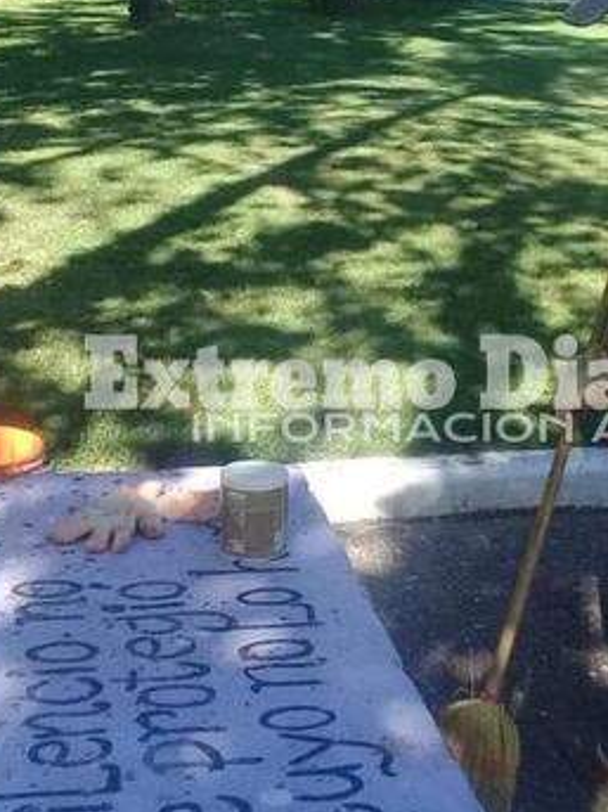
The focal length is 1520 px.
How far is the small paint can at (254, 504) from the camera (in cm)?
332.8
